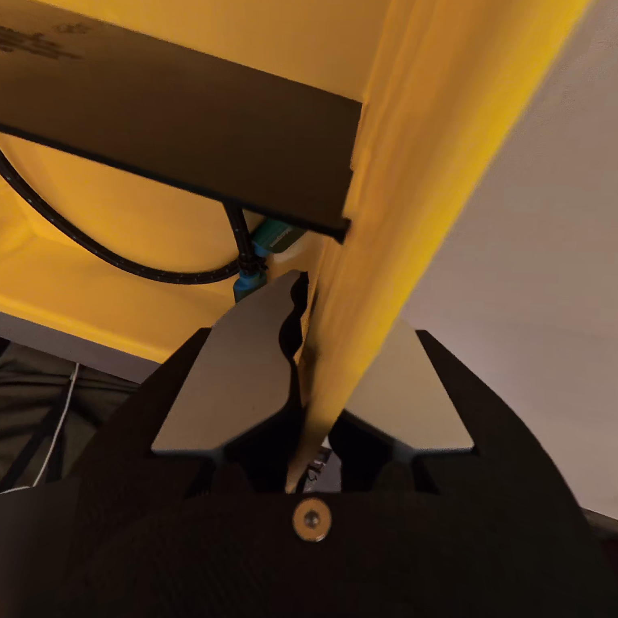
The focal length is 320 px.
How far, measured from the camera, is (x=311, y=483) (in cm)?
182.3

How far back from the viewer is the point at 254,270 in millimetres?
157

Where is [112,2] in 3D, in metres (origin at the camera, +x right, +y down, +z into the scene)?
(-0.062, -0.098, 0.100)

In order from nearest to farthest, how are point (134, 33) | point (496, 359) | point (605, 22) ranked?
point (605, 22), point (134, 33), point (496, 359)

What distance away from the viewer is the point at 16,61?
0.249 feet

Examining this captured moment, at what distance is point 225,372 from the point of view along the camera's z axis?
8.3 cm

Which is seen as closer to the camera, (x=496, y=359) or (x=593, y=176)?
(x=593, y=176)

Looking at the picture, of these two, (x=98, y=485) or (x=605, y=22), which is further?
(x=605, y=22)

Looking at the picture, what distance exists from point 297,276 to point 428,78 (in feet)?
0.279

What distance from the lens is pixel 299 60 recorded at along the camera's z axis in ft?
0.328

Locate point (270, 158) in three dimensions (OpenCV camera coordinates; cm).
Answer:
(-0.8, -3.4, 7.1)

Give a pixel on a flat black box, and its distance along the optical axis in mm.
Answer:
(140,123), 70 mm

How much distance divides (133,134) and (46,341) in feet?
1.261

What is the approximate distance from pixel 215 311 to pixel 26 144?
0.118 metres

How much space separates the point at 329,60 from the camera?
0.098 m

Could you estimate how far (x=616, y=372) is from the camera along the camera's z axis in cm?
17.4

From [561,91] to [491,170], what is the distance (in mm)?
28

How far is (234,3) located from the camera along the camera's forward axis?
0.094 meters
